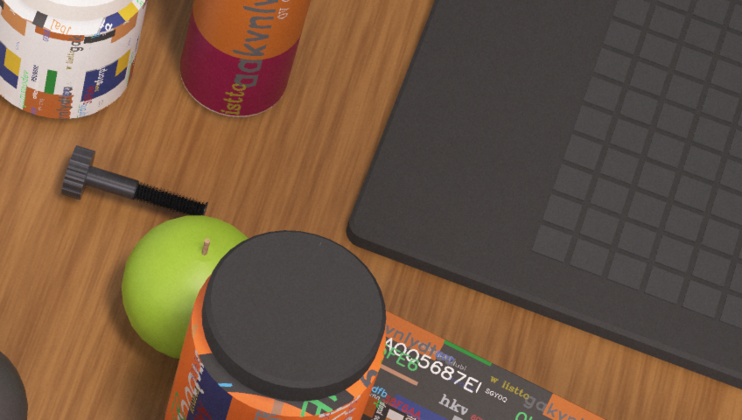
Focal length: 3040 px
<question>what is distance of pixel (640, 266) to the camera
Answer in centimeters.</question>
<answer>Roughly 145 cm.</answer>
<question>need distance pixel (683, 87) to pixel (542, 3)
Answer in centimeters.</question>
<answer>Roughly 8 cm.</answer>
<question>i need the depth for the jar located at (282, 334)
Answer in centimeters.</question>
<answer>Roughly 123 cm.</answer>
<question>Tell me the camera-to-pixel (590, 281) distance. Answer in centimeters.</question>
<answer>Roughly 144 cm.</answer>
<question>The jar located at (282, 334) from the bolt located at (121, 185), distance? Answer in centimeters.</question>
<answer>Roughly 21 cm.</answer>
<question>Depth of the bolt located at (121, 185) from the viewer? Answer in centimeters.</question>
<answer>Roughly 142 cm.</answer>
